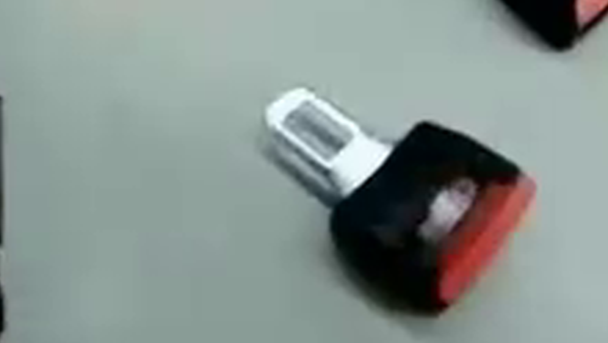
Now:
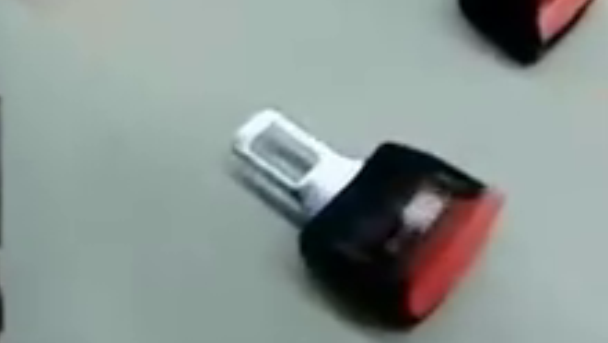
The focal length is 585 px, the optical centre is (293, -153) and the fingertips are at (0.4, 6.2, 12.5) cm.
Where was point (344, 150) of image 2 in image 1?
[374, 133]
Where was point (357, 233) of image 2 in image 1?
[389, 217]
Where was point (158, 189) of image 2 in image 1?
[185, 164]
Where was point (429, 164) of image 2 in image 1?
[465, 147]
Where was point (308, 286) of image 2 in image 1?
[336, 268]
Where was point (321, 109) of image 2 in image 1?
[353, 88]
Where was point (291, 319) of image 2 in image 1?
[316, 303]
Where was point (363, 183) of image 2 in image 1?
[395, 166]
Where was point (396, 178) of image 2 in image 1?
[429, 162]
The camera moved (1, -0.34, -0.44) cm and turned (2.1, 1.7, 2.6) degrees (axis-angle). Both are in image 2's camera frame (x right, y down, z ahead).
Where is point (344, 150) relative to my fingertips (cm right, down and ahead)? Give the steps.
In image 1: (374, 133)
Lens distortion: too large to triangulate
Estimated depth ≈ 18.9 cm
Right of the camera ≈ 1.8 cm
Down from the camera ≈ 10.9 cm
From the fingertips = (right, down, depth) − fingertips = (1.8, 10.9, 18.9) − (0.4, 6.2, 12.5) = (1.4, 4.7, 6.4) cm
Between the fingers? no
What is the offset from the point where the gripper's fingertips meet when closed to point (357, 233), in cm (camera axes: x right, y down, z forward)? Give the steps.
In image 1: (389, 217)
Lens distortion: too large to triangulate
Estimated depth ≈ 13.5 cm
Right of the camera ≈ 1.8 cm
Down from the camera ≈ 10.6 cm
From the fingertips = (right, down, depth) − fingertips = (1.8, 10.6, 13.5) − (0.4, 6.2, 12.5) = (1.4, 4.4, 1.0) cm
Between the fingers? no
